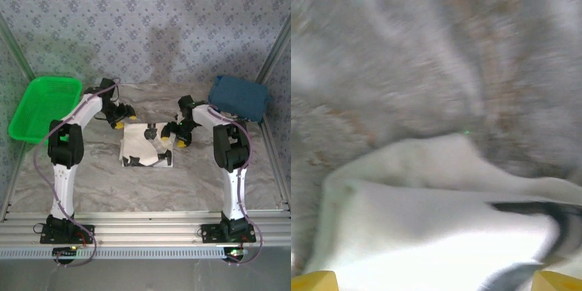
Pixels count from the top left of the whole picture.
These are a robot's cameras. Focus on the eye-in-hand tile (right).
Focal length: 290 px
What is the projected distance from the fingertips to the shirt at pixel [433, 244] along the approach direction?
0.038 meters forward.
